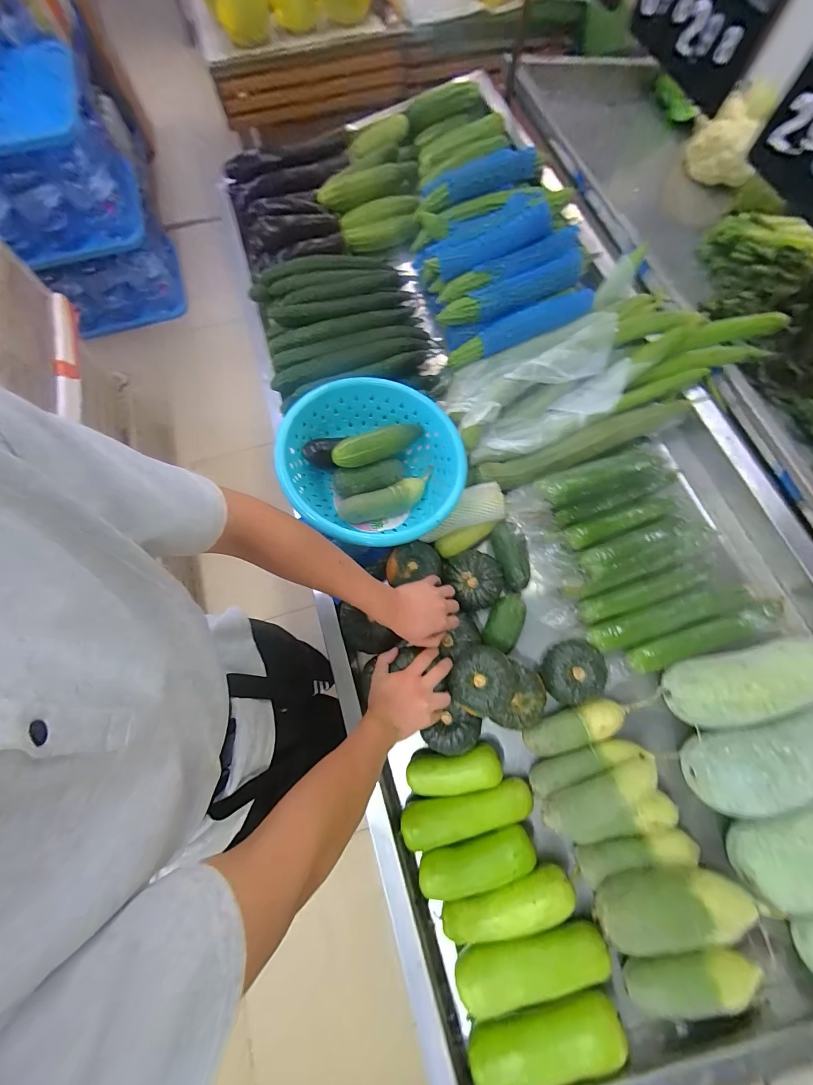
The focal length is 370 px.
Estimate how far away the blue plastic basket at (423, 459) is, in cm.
65.8
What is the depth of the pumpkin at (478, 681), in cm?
59.6
